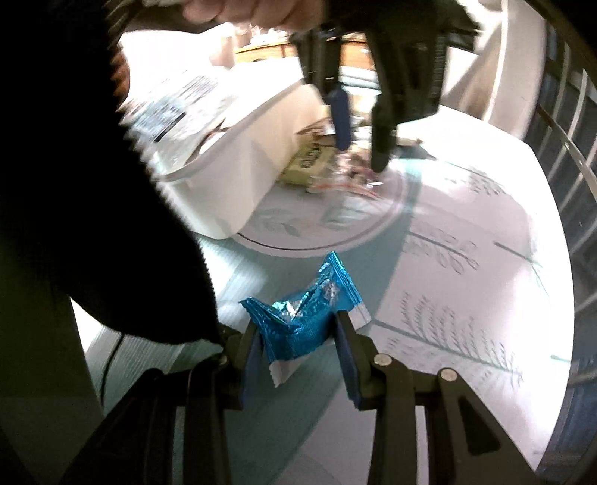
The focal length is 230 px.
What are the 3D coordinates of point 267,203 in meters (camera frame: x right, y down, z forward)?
(-0.031, -0.052, 0.214)

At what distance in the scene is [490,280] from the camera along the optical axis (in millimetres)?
142

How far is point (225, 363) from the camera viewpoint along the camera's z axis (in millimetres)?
76

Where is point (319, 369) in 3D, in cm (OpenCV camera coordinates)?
(1.3, 7.3, 13.7)

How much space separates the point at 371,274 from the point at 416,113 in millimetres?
117

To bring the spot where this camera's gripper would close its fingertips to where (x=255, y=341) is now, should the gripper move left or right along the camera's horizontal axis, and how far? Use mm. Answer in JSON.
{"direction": "left", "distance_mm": 20}

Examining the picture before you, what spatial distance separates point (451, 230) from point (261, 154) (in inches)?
7.08

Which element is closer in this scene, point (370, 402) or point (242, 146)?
point (370, 402)

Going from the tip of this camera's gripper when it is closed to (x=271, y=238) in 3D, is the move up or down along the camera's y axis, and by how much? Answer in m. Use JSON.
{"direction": "up", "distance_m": 0.052}

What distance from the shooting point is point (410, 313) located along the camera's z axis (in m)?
0.14

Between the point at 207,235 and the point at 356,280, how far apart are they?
13.6 cm

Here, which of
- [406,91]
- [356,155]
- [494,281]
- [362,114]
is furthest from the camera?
[362,114]

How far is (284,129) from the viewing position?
0.614 feet

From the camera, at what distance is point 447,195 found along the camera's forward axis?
0.630ft

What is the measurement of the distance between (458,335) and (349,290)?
94 millimetres

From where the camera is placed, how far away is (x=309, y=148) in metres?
0.23

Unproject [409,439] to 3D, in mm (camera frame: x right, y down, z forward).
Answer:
(29, 48, 41)

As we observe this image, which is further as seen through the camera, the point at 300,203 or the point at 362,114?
the point at 362,114

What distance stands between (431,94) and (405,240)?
11.7 centimetres

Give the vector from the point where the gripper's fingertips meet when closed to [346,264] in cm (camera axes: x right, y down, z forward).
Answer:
(3.5, -3.1, 4.2)

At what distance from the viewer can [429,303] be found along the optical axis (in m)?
0.14

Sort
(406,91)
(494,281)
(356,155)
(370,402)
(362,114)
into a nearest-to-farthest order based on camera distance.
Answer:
(370,402)
(406,91)
(494,281)
(356,155)
(362,114)

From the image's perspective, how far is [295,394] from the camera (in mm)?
130

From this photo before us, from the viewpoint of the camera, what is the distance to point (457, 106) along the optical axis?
346 millimetres

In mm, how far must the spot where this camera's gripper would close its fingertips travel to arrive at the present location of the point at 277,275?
54

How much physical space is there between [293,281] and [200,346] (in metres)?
0.09

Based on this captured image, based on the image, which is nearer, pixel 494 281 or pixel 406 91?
pixel 406 91
